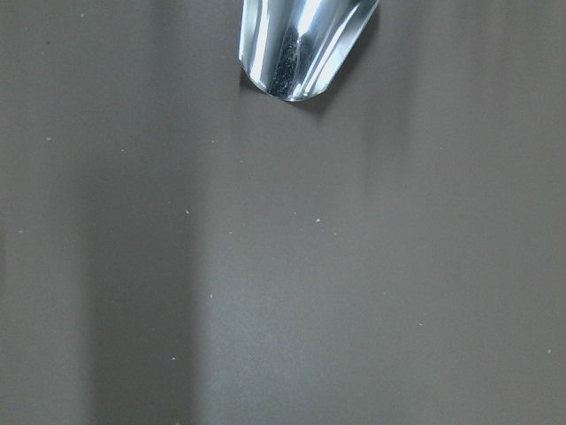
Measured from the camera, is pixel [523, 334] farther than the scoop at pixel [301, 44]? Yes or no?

yes

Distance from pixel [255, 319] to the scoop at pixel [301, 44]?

21.4 cm

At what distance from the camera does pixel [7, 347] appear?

32.5 cm

